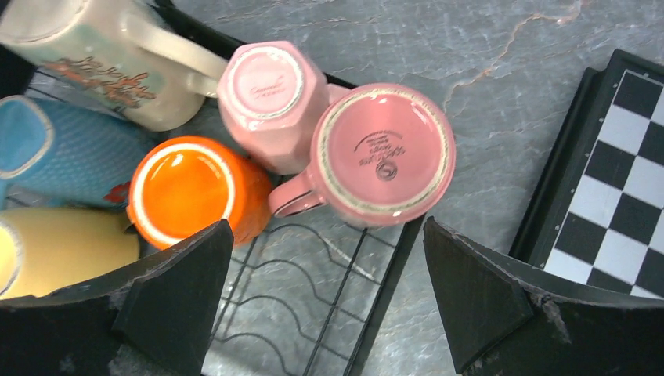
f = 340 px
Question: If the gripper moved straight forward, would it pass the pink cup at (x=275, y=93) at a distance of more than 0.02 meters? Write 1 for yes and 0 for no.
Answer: 1

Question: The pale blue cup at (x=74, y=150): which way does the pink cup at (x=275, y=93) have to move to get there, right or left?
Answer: left

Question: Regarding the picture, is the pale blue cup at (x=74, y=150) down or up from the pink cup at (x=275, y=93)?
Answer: down

